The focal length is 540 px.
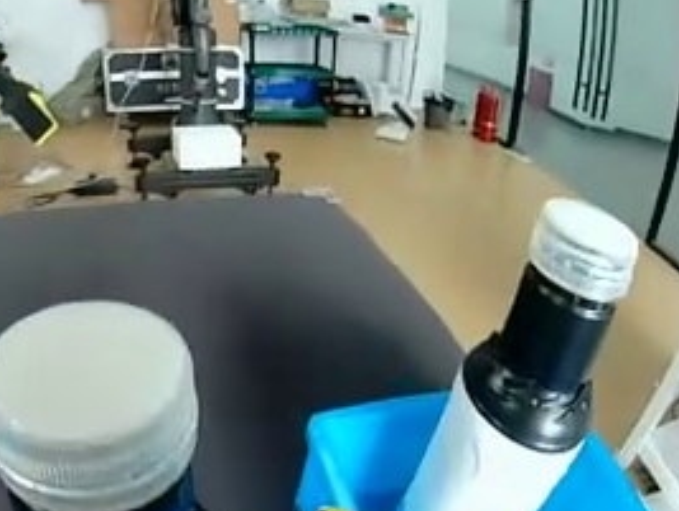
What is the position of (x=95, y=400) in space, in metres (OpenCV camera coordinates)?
(-0.038, 0.023, 0.077)

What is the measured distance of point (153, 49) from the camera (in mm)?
3228

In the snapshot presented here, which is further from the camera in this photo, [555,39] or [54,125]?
[555,39]

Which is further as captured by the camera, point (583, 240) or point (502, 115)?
point (502, 115)

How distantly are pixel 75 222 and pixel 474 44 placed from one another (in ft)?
15.312

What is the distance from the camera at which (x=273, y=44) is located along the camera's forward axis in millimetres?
4011

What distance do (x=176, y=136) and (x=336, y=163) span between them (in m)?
1.092

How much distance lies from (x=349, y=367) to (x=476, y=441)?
0.216 meters

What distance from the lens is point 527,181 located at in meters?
3.546

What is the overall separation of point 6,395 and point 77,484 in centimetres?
1.9

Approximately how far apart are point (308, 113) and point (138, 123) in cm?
125.4

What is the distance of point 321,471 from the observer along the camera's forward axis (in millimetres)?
241

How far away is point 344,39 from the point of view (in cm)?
436.9

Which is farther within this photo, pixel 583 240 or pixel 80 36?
pixel 80 36

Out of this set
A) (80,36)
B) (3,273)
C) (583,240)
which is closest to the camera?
(583,240)

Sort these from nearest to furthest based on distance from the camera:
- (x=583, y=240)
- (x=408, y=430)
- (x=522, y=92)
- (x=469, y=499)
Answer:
(x=583, y=240)
(x=469, y=499)
(x=408, y=430)
(x=522, y=92)

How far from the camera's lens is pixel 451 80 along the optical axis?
4.883 metres

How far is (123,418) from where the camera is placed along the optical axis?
0.250ft

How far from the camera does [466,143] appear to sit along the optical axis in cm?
405.0

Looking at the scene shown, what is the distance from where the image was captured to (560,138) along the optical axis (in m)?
3.809

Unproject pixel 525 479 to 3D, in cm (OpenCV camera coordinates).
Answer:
(7.9, 8.0, 19.0)

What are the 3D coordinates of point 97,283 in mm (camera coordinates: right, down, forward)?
(-214, 23, 446)

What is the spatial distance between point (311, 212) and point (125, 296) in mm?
274
